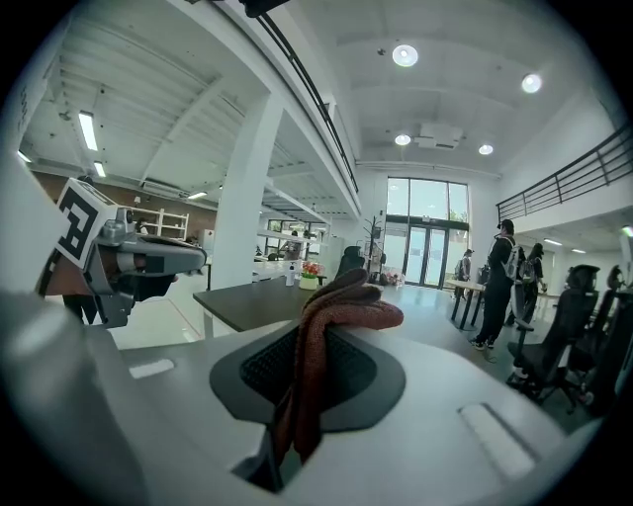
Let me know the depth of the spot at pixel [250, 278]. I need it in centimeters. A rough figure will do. Somewhere near 111 cm.
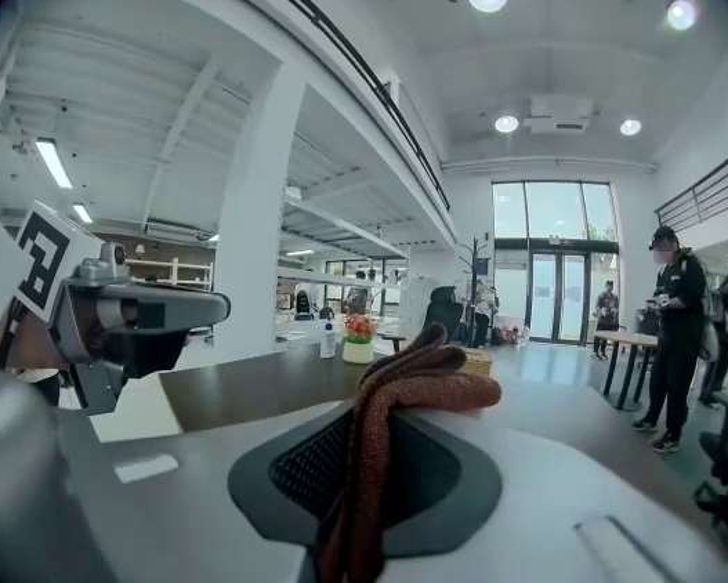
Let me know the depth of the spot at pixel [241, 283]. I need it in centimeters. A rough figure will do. Somewhere near 87 cm.
